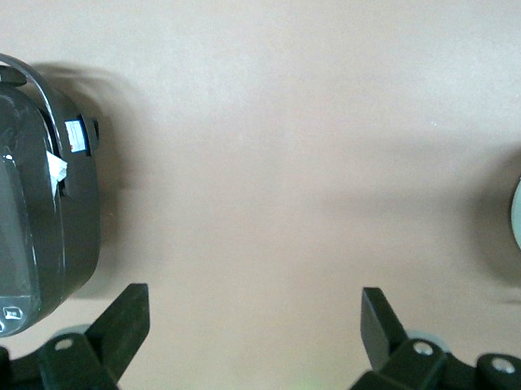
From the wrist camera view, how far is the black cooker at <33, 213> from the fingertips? 41.3 centimetres
